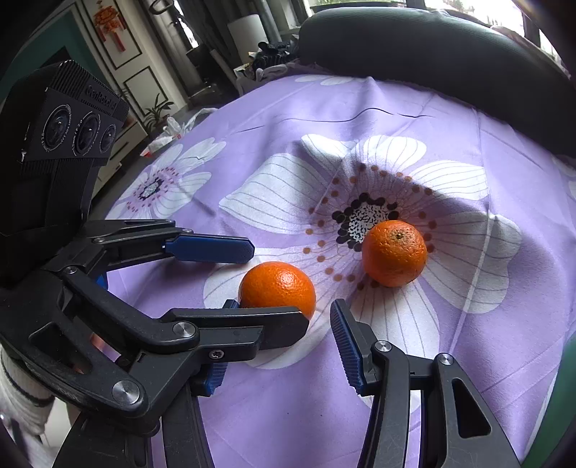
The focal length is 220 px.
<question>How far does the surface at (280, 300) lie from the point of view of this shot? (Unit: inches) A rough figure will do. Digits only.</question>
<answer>4</answer>
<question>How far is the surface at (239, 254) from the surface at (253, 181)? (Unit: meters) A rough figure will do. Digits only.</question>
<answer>0.07</answer>
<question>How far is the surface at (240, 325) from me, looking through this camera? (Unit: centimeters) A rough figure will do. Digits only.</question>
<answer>7</answer>
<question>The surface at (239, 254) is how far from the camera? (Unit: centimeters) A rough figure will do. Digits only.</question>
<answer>15</answer>
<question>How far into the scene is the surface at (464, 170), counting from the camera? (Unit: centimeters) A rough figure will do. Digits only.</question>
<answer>14</answer>
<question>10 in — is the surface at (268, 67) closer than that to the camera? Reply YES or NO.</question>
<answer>NO</answer>
